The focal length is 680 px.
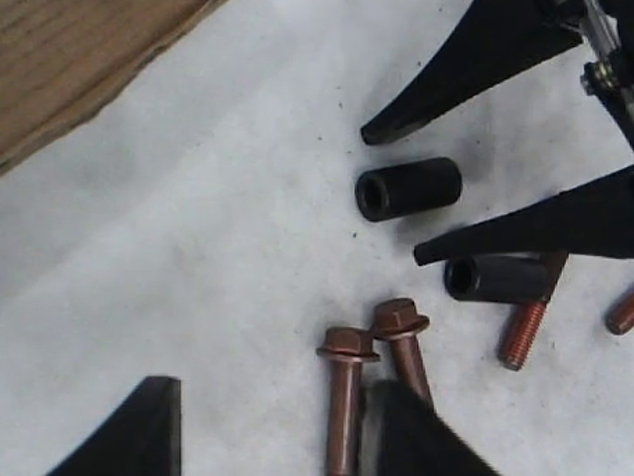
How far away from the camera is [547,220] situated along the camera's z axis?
0.19 metres

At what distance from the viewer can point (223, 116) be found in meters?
0.21

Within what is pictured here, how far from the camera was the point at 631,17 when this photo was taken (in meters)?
0.17

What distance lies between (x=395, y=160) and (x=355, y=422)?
0.09 m

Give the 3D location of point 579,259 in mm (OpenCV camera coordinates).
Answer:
(105, 9, 287)

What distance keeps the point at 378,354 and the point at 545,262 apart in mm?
76

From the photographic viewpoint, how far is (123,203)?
0.19 meters

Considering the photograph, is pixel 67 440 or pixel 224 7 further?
pixel 224 7

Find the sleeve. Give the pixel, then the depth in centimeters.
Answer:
(408, 189), 22.7 centimeters

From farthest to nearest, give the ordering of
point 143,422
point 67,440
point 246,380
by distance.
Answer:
point 246,380, point 67,440, point 143,422

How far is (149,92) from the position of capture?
7.79 inches

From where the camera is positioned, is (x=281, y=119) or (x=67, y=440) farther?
(x=281, y=119)

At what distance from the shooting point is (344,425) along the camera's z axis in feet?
0.69

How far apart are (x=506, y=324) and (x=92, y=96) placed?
17.0cm

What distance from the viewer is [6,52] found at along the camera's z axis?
0.576 ft

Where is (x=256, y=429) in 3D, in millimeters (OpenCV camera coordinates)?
(-18, 58, 207)

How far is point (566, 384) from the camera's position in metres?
0.28

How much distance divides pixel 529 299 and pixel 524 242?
6.3 centimetres
